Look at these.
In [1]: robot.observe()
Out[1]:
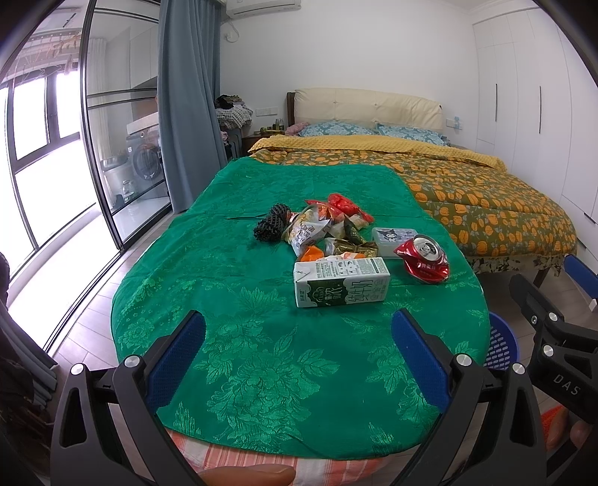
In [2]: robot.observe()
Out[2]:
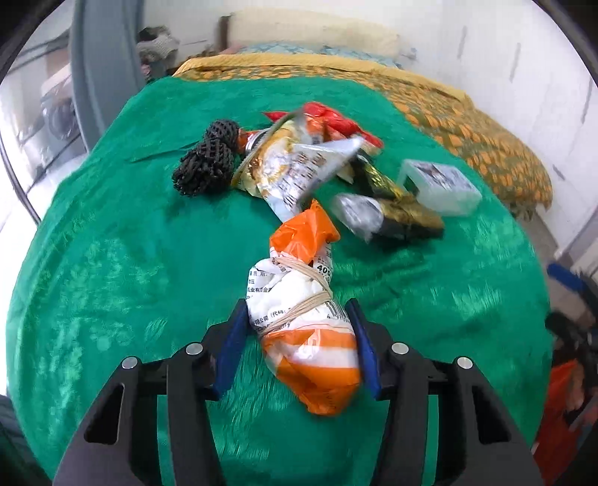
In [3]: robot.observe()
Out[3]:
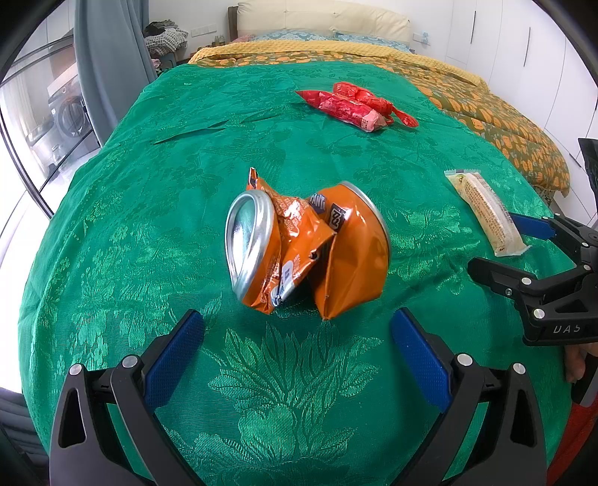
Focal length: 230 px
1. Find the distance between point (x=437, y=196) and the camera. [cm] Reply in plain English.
Estimated at 16.8 centimetres.
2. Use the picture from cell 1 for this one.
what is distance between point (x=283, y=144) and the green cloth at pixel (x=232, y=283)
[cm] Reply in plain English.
They're about 109.1 centimetres apart.
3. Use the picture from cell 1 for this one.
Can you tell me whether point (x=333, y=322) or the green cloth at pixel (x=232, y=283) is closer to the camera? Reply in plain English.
Pretty sure it's point (x=333, y=322).
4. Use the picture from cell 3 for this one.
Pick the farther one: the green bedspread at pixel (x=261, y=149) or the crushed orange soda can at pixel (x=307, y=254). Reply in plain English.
I think the green bedspread.
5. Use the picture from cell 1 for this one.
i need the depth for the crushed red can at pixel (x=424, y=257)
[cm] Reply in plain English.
It's 30.2 centimetres away.
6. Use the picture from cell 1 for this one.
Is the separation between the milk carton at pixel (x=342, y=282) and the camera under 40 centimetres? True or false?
true
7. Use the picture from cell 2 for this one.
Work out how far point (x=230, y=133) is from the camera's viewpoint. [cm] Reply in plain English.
Looks like 20.7 centimetres.
